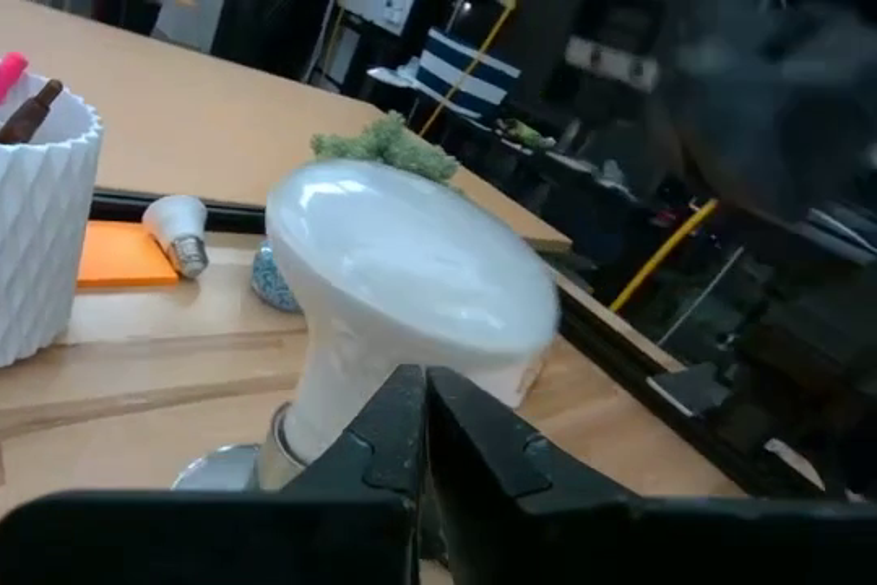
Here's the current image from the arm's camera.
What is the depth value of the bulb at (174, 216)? 39.2cm
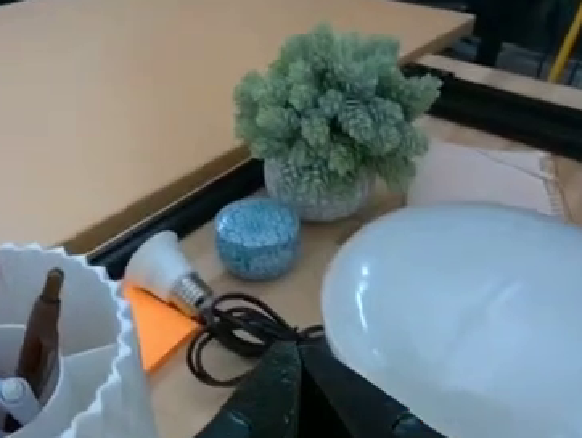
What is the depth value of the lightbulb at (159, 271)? 34.8cm
